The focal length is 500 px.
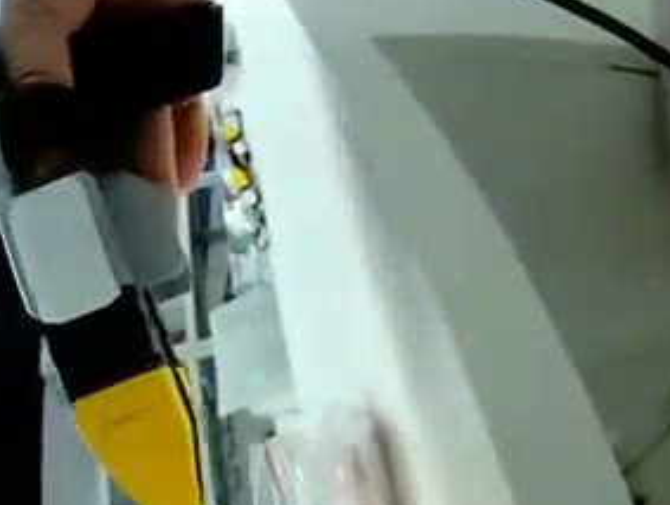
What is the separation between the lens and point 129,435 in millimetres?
111

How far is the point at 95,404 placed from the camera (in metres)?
0.109

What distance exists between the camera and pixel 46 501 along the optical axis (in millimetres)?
2787

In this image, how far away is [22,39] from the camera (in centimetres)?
10.9

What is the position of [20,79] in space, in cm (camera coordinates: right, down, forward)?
(-7.9, -5.0, 10.8)

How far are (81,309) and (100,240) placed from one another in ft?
0.055

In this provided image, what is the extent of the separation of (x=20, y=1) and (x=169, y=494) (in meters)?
0.144

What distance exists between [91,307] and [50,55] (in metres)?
0.071

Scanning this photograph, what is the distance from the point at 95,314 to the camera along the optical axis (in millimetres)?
110

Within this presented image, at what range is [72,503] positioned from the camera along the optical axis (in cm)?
278.2

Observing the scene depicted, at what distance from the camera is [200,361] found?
2.874m

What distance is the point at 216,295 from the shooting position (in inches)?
145.16

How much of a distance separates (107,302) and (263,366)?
1492 mm

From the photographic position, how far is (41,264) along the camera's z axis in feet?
0.336

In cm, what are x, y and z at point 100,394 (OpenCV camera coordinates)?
(-5.8, 3.3, 11.0)

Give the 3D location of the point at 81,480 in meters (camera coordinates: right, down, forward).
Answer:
(-1.774, 1.498, 2.904)
